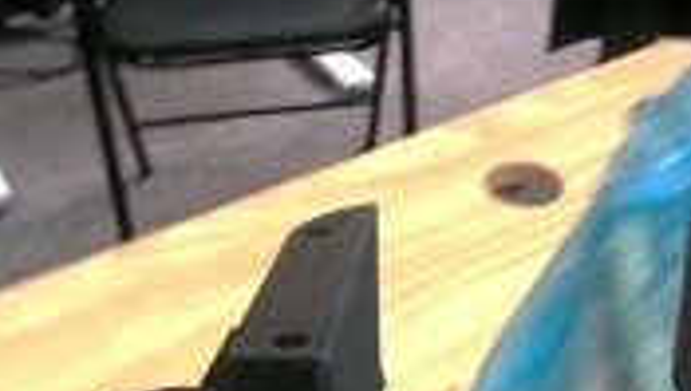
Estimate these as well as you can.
### distance the spot at 669,25 and the spot at 610,128
Report lengths in cm.
110

### Can you tell how far the spot at 669,25 is from the camera (cm)?
156

### Please report the distance between the lens and the spot at 610,128. Report lengths in cm.
58

